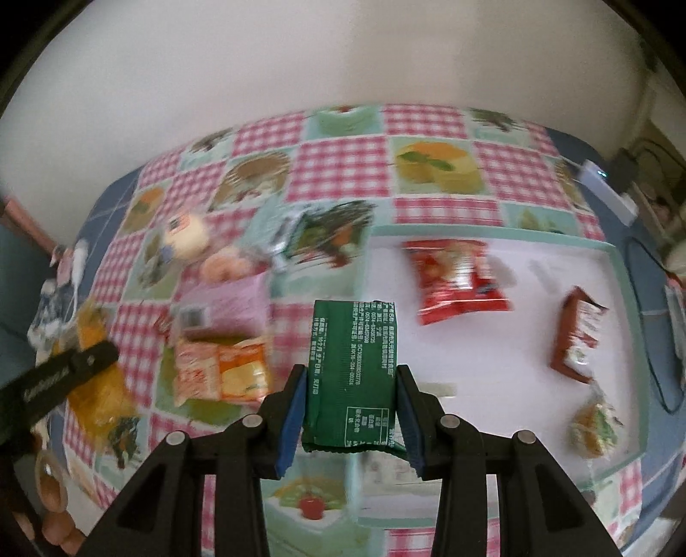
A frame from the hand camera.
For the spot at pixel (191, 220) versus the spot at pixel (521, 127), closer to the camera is the spot at pixel (191, 220).
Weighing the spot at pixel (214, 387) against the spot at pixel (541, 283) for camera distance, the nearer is the spot at pixel (214, 387).
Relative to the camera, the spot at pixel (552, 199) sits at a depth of 0.245m.
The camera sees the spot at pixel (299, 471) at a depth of 0.172m.
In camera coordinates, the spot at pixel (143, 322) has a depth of 0.251m.
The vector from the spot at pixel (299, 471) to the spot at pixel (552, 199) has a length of 0.408m.
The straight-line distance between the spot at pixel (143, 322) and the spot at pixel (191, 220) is 0.139m.
